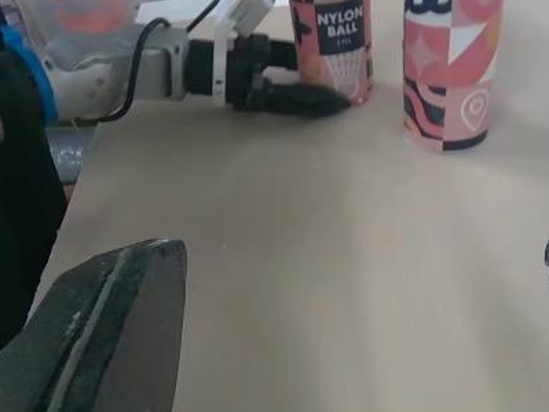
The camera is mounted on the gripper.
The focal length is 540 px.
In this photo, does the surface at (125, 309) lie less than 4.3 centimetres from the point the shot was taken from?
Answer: No.
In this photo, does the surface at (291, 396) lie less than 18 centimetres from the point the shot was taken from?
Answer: No.
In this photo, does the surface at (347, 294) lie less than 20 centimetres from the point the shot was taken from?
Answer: No.
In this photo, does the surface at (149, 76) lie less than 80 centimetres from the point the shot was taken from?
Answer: Yes.
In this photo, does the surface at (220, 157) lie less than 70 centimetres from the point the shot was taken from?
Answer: Yes.
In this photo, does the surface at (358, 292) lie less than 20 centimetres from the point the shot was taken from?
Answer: No.
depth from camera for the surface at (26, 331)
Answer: 6.7 centimetres.
